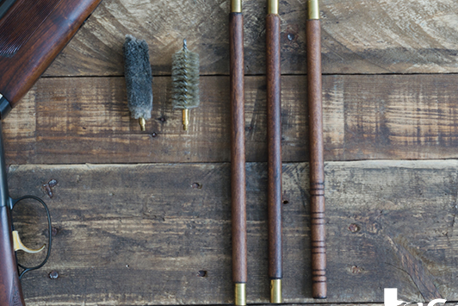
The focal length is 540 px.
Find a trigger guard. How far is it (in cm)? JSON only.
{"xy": [49, 233], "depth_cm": 55.1}
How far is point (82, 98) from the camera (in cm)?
57.1
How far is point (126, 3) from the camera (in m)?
0.57
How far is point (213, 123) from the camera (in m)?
0.57
